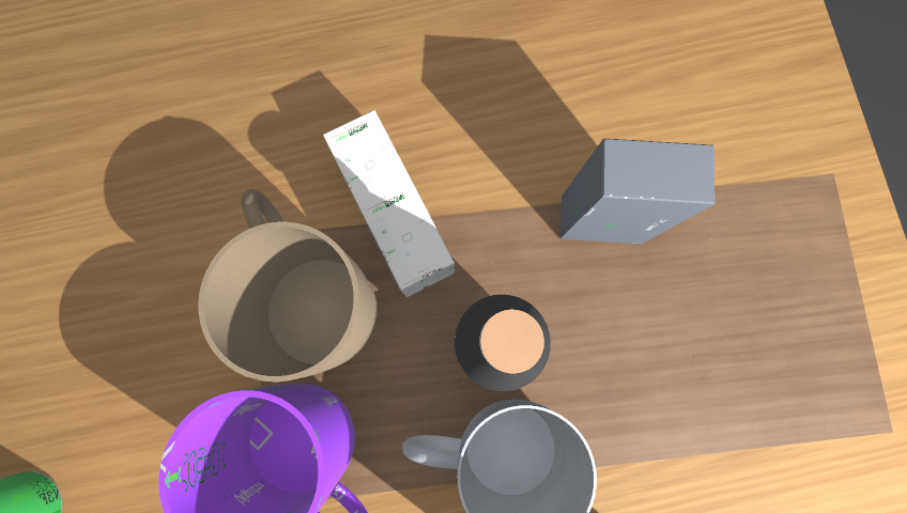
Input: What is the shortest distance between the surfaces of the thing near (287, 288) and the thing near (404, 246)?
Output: Around 18mm
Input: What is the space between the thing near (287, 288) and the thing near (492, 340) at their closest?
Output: Around 58mm
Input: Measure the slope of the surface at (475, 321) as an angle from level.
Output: Around 67 deg
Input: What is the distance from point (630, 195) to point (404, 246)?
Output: Around 154mm
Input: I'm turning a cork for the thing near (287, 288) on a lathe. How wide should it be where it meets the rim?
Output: Around 88mm
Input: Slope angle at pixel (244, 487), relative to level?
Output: Around 88 deg
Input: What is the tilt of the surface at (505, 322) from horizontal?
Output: Around 0 deg
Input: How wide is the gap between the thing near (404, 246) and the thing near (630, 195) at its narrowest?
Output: Around 89mm
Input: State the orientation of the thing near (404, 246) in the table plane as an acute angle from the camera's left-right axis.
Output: Around 63 deg
